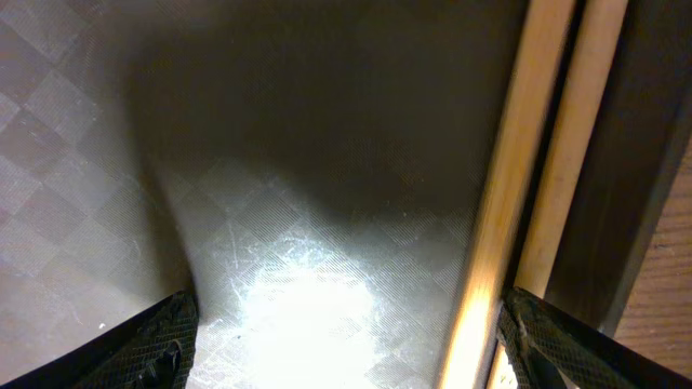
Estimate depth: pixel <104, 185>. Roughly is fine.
Close to 9 cm.
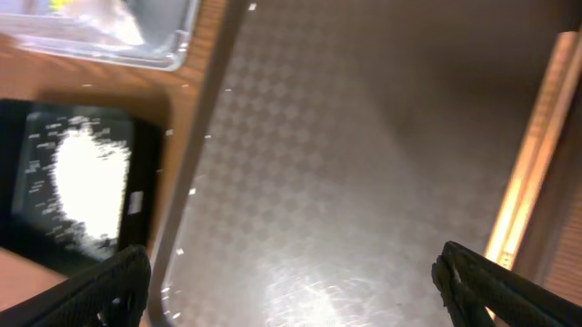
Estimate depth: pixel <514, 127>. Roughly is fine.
Close to 21 cm.
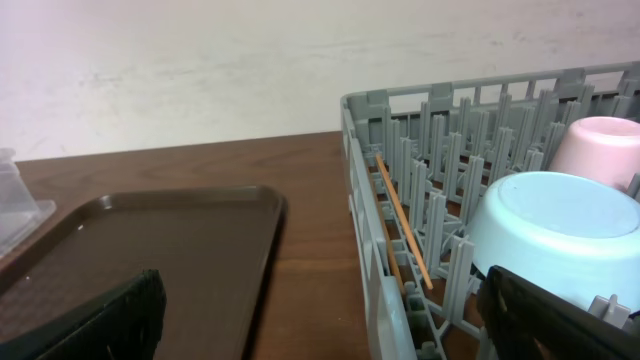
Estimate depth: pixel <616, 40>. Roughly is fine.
Close to 52 cm.
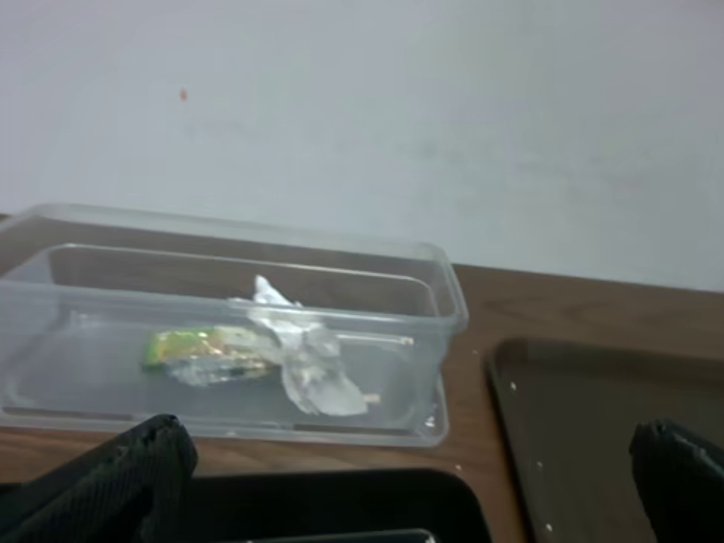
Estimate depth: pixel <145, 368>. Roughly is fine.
Close to 34 cm.
